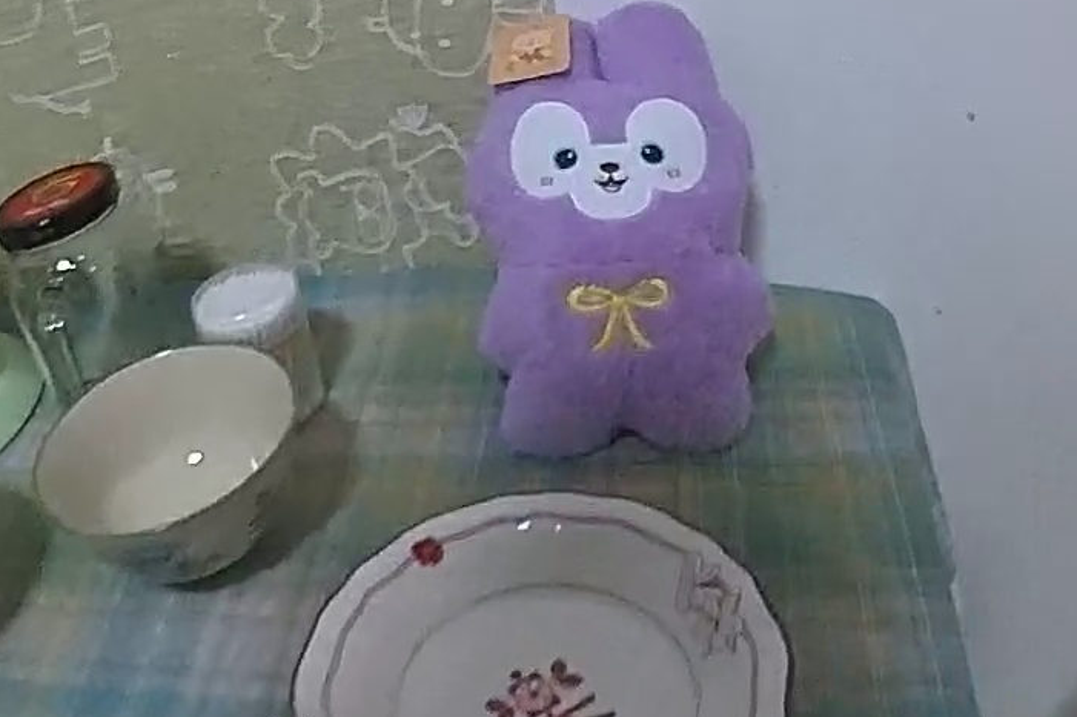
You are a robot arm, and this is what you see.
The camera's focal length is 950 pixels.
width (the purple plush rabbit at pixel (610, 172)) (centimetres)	11.8
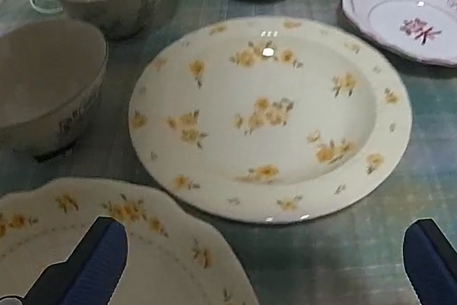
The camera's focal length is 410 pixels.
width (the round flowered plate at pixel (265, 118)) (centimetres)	19.9
